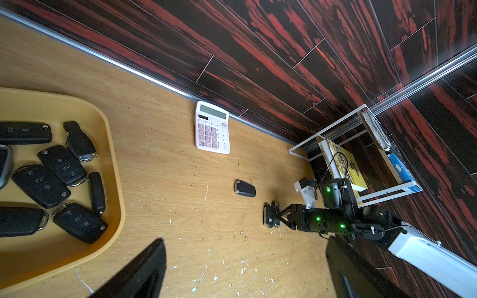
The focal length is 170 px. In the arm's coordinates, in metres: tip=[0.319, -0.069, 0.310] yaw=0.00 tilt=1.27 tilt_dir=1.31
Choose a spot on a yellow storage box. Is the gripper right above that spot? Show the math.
Yellow storage box: pixel (113, 166)
Spot straight below the gripper: (126, 282)
Gap right in the picture ≈ -0.091 m
Gap up in the picture ≈ 0.142 m
Picture right, in the arm's axes = (cos(yaw), sin(yaw)) = (cos(0.00), sin(0.00)) = (1.000, 0.000)
Picture up, in the arm's axes = (-sin(yaw), cos(yaw)) = (0.000, 1.000)
Move = gap right × picture right + gap up × picture up = -0.091 × (1.000, 0.000) + 0.142 × (0.000, 1.000) = (-0.091, 0.142) m
Target = tip + move = (0.319, -0.069) + (-0.091, 0.142) = (0.228, 0.073) m
Distance to move = √((-0.091)² + 0.142²) = 0.169 m
Lined up (within 0.02 m)? 0.169 ≥ 0.02, so no
